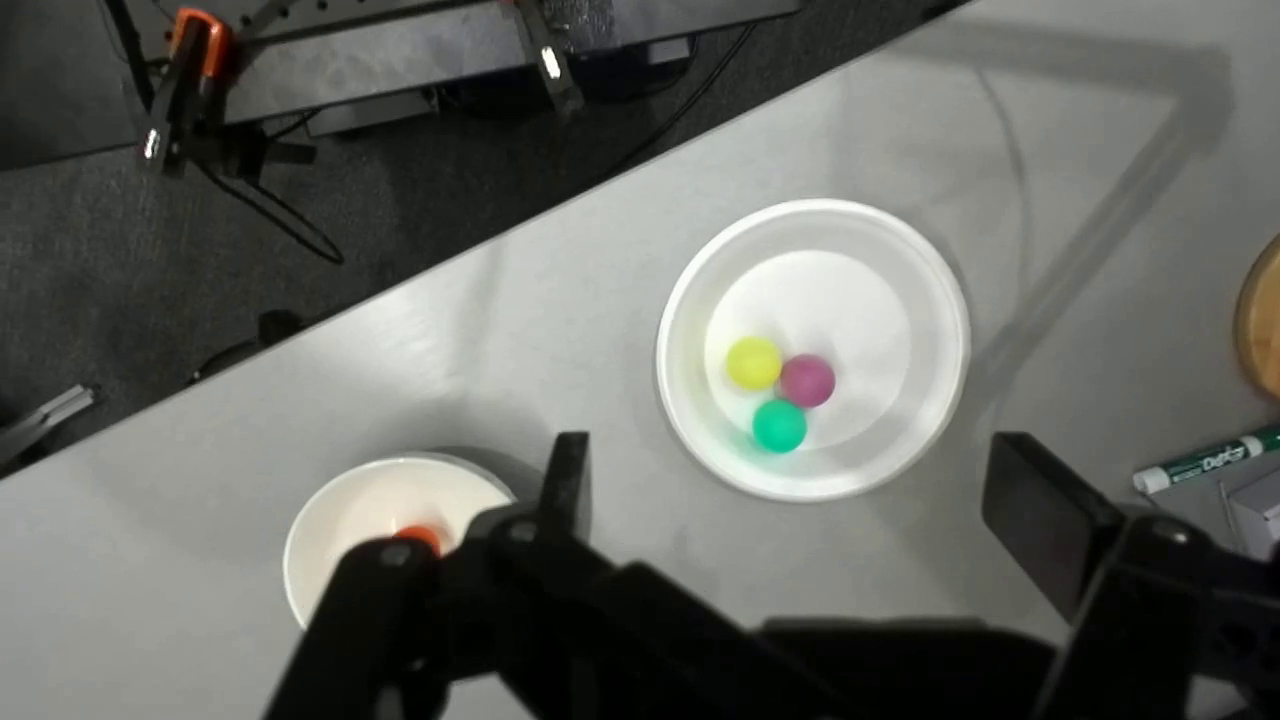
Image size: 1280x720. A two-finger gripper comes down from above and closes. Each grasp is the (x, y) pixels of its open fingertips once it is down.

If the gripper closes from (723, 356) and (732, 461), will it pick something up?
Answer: No

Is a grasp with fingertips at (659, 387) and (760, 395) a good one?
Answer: No

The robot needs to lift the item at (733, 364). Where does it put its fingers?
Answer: [[716, 380], [781, 333]]

